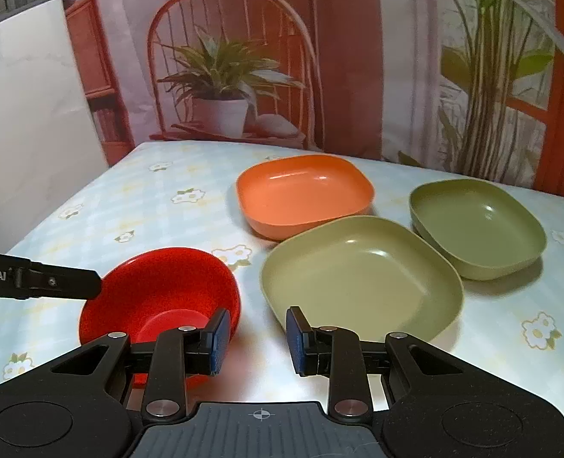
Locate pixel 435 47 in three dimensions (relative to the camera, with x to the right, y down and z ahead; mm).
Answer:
(240, -278, 395)

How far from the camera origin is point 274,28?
0.486 meters

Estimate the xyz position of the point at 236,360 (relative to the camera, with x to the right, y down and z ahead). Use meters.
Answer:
(-0.033, 0.100, 0.228)

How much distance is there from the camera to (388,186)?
0.407 meters

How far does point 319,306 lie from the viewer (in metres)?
0.257

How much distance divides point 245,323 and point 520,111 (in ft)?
1.637

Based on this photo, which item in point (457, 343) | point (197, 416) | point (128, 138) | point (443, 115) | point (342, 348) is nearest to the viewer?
point (197, 416)

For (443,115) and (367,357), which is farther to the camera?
(443,115)

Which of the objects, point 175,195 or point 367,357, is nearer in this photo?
point 367,357

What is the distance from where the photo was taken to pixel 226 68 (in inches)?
22.68

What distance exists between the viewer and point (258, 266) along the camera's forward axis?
12.06 inches

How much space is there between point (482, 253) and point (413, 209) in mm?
90

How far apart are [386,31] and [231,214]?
37.2cm

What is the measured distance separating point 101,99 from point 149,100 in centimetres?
21.2

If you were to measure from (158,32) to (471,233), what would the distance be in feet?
2.298

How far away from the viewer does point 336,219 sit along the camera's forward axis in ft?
0.985

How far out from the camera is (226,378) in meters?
0.217

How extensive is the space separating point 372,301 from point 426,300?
4.7 cm

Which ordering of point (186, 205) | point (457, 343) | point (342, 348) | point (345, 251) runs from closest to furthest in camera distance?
1. point (342, 348)
2. point (457, 343)
3. point (345, 251)
4. point (186, 205)

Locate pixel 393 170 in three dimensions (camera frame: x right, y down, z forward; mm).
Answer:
(164, -85, 446)

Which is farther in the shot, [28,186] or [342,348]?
[28,186]

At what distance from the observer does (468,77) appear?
395mm

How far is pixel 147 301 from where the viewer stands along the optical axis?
0.252 meters
